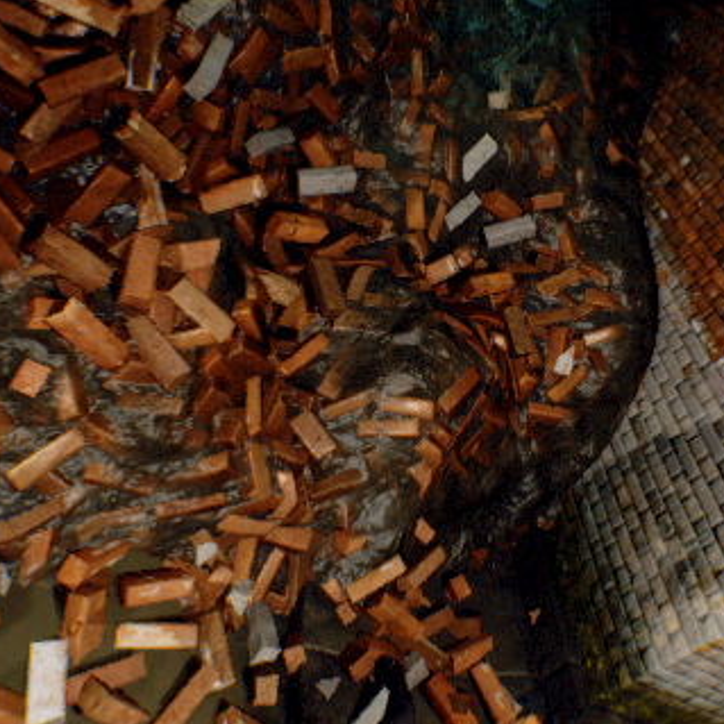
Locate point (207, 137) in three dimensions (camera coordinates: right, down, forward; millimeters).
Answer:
(-712, -1086, 3565)

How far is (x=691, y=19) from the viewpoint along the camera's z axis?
5.60m

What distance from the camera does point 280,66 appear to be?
3.65m

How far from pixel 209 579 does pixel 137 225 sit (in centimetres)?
162

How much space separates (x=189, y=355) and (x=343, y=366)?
2.90 feet

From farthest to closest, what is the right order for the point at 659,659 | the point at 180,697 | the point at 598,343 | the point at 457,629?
the point at 598,343, the point at 457,629, the point at 659,659, the point at 180,697

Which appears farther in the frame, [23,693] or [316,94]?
[316,94]

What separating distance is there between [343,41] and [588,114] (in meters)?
1.79

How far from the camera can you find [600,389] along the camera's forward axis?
4449 millimetres

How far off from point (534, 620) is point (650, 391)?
5.20 ft

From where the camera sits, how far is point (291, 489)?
3.49 meters

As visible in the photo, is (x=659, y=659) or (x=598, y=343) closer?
(x=659, y=659)

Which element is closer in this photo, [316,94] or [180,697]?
[180,697]

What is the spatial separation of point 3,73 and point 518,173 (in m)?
2.85

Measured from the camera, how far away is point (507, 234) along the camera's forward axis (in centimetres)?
446

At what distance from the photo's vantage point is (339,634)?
380cm

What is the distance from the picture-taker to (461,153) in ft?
14.4

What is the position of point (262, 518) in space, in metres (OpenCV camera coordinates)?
(-0.44, 0.72, 3.53)

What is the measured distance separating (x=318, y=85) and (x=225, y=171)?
0.71 metres

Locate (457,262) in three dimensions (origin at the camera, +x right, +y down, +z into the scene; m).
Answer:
(0.64, -0.66, 4.65)

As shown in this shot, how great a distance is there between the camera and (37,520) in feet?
10.1

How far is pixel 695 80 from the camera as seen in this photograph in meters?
5.35

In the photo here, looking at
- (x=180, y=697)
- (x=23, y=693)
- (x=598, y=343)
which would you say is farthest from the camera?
(x=598, y=343)
